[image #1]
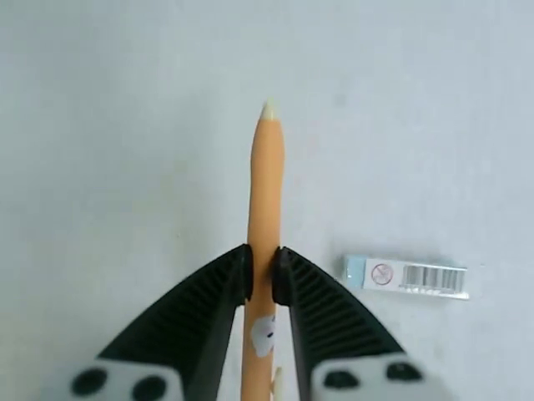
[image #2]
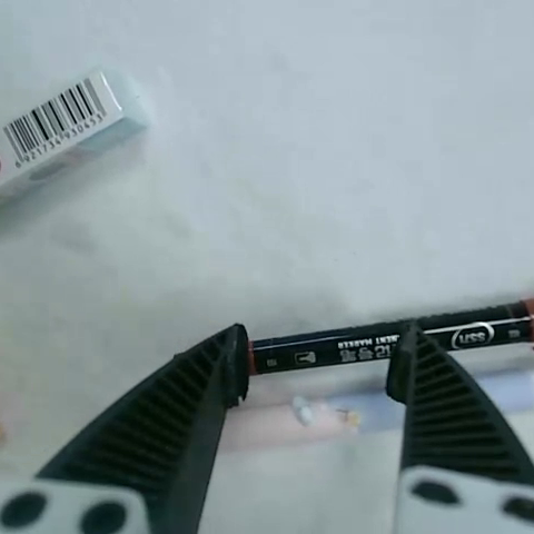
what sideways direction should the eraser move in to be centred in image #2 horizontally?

Right

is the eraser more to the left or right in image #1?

Right

